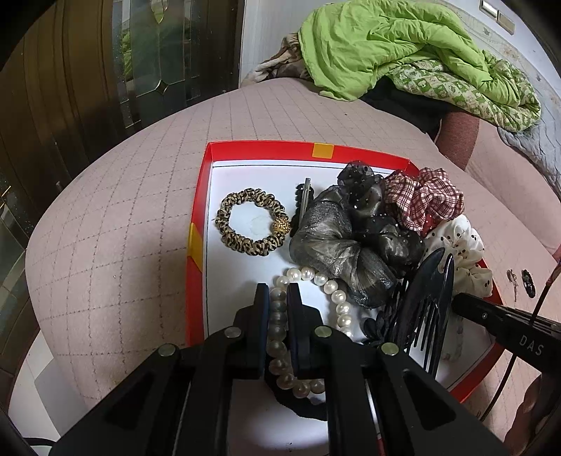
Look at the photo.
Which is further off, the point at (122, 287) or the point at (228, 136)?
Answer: point at (228, 136)
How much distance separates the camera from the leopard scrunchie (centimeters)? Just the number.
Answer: 16.4
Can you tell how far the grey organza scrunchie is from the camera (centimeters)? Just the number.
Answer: 12.3
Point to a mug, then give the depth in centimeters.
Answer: not in view
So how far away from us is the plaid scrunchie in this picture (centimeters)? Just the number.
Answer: 11.9
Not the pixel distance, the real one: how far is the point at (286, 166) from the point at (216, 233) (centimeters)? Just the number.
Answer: 11.3
